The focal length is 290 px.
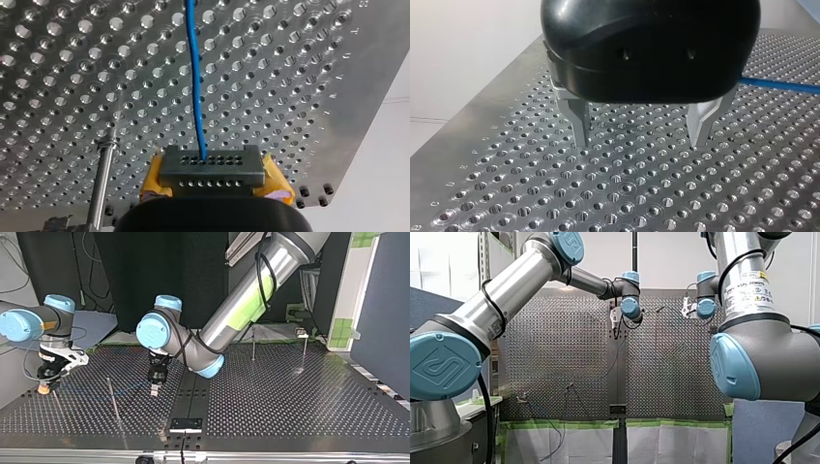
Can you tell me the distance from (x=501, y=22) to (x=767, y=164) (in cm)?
117.4

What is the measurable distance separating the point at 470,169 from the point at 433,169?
0.093 feet

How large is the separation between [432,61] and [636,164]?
1.37 m

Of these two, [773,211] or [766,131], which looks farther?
[766,131]

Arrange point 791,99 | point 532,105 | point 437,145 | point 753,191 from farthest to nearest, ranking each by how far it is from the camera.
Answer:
point 791,99 > point 532,105 > point 437,145 > point 753,191

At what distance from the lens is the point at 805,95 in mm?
388

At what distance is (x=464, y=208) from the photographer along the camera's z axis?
0.669 feet

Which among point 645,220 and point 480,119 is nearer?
point 645,220

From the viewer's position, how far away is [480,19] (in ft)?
3.84

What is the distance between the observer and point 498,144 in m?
0.27

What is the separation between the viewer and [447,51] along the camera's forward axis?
1.26 meters

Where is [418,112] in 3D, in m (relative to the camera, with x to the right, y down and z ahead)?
(-0.991, -0.062, 1.459)

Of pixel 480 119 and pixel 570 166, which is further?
pixel 480 119

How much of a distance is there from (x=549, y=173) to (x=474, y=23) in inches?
45.90

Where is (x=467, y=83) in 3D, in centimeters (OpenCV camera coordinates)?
(-68.9, -18.9, 134.7)

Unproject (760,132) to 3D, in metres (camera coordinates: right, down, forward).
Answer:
(0.147, 0.007, 0.306)

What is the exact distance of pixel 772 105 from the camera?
0.36 metres

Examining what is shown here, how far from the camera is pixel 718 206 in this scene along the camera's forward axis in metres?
0.22

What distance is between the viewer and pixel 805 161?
26.8cm

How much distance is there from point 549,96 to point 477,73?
1.12m

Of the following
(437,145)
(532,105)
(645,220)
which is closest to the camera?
(645,220)

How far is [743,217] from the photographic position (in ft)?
0.69

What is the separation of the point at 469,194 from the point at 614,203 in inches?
4.17
